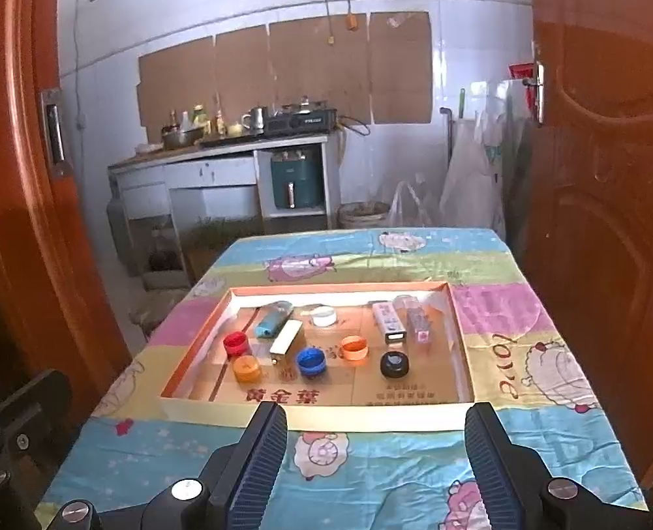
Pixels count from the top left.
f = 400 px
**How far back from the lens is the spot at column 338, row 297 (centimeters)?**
53.7 cm

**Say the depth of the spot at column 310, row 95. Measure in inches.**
84.6 in

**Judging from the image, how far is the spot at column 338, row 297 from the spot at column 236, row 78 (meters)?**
2.066 m

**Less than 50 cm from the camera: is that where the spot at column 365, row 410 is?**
Yes

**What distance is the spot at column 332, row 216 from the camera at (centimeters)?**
198.8 cm

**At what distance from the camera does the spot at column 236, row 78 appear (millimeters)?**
2161 mm

